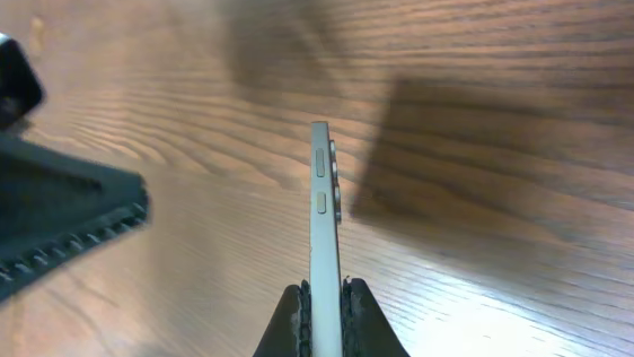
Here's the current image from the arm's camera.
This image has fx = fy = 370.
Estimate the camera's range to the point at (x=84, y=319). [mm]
Roughly 503 millimeters.
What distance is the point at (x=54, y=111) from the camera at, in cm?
The point at (x=54, y=111) sits about 60.2 centimeters away.
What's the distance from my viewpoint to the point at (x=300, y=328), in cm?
Roughly 7.6 centimeters.
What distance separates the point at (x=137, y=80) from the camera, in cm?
It's about 41.8 centimeters away.
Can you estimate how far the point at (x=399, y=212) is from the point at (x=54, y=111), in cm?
Close to 63.7 centimeters.
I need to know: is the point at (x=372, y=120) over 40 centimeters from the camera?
No
